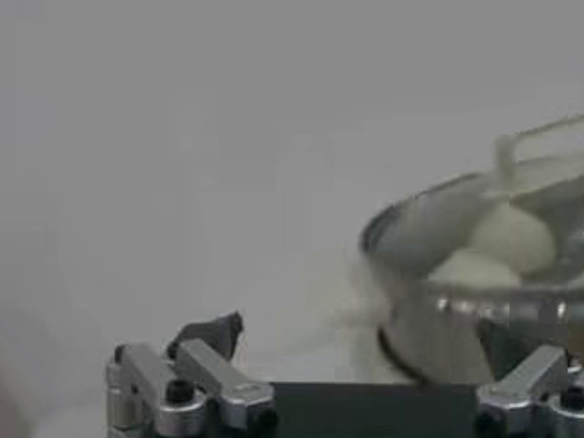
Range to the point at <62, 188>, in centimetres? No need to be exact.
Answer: 74cm from the camera.
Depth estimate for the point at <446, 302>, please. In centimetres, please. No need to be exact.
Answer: About 33cm from the camera.
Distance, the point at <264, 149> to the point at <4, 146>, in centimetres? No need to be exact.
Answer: The distance is about 31cm.
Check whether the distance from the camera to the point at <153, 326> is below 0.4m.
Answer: no
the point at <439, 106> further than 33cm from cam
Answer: yes
